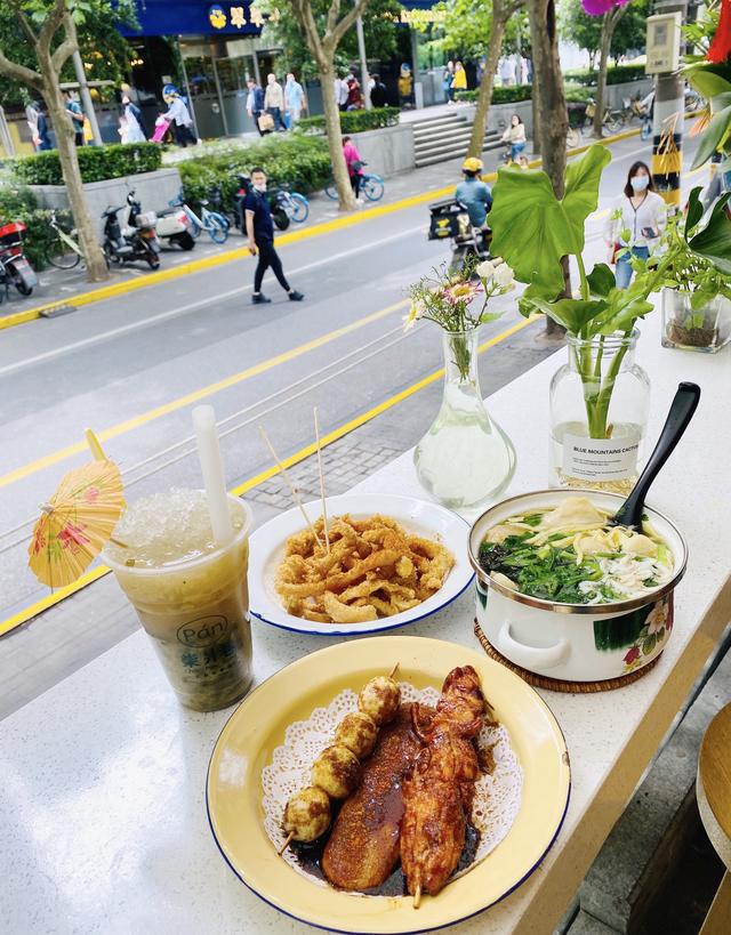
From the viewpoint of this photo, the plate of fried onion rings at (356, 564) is 87 cm away.
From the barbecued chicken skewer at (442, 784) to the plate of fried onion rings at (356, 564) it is 23 cm.
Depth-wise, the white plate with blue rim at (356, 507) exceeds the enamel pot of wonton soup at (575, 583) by 21 cm.
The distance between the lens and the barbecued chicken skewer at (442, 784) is 68 cm.
